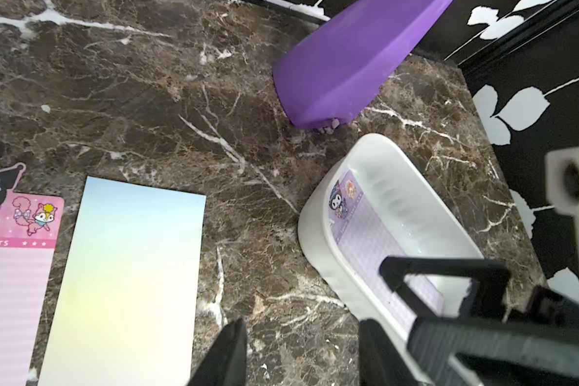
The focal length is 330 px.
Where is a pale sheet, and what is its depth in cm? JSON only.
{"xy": [125, 295], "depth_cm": 24.5}
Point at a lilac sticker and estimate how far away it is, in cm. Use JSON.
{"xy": [367, 228], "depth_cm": 39.8}
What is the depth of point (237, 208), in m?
0.32
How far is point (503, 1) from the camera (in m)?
0.62
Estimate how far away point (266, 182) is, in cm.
34.9
